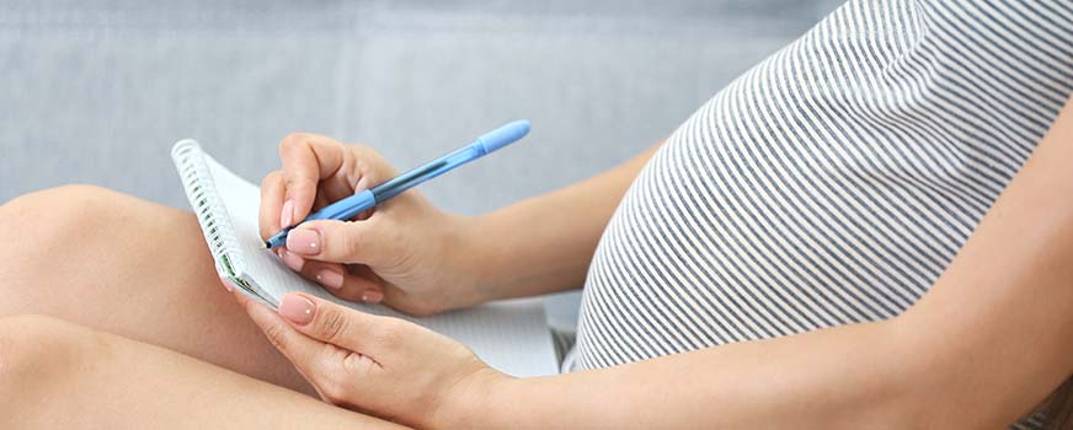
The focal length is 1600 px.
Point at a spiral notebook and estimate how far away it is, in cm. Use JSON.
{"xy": [271, 277], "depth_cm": 72.7}
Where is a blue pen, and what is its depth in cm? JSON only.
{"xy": [415, 176], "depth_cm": 76.9}
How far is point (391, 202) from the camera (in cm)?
78.1
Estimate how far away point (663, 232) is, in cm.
69.4
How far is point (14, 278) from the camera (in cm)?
72.5
